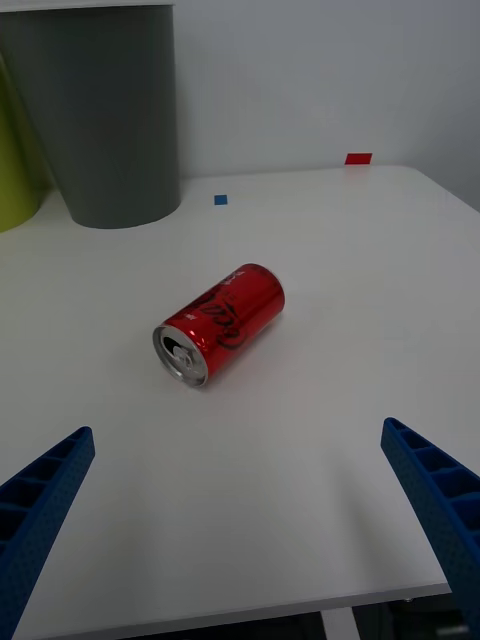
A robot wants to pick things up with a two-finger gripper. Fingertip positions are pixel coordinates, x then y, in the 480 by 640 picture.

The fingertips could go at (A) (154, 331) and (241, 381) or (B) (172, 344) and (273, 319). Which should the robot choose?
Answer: A

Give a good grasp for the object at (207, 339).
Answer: [[149, 330], [236, 382]]

